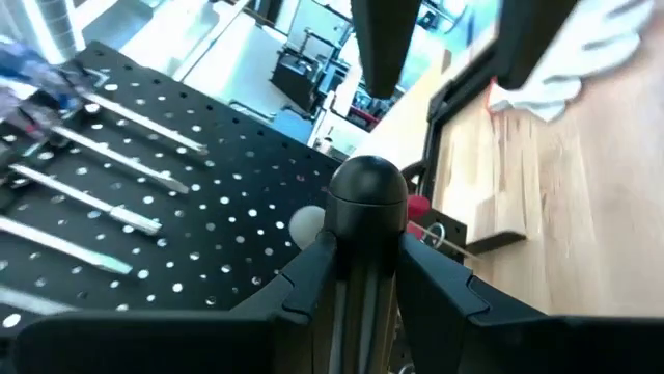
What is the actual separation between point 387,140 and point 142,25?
3.272 metres

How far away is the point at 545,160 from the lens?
339 millimetres

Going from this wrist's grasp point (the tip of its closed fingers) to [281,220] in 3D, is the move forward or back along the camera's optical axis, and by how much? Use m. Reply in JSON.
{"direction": "forward", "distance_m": 0.183}

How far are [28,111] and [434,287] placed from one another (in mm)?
290

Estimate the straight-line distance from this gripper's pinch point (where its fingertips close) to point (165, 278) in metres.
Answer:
0.193

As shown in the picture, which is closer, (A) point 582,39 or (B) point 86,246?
(B) point 86,246

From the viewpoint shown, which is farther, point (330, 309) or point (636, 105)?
point (636, 105)

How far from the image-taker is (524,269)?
0.995 ft

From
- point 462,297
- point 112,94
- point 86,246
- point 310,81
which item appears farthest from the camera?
point 310,81

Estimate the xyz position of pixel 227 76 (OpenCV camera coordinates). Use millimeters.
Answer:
(-1339, -1413, 4170)

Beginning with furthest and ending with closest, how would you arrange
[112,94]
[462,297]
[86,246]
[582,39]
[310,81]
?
[310,81] > [582,39] > [112,94] > [86,246] > [462,297]

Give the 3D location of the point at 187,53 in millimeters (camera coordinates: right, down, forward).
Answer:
(-1649, -1518, 3719)

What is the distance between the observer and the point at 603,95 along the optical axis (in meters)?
0.309

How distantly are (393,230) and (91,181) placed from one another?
24.3cm

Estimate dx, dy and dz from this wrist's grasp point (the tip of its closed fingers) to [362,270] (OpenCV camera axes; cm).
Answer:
(-0.2, 0.5, -0.7)

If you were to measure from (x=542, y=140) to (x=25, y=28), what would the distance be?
297.3cm

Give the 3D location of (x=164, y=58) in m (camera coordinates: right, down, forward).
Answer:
(-1.776, -1.363, 3.467)

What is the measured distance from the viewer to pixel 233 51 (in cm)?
435.7

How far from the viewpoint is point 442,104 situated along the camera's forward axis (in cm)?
60.3

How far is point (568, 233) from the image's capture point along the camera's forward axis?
0.279 m

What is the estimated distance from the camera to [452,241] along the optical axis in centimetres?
34.9

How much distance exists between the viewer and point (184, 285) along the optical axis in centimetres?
24.5

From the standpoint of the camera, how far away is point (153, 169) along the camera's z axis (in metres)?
0.267

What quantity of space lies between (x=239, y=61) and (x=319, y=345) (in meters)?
4.745

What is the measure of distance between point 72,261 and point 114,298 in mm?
37

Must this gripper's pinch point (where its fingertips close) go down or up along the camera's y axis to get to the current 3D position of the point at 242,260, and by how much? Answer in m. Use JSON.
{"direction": "down", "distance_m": 0.037}

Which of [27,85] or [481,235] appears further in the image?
[481,235]
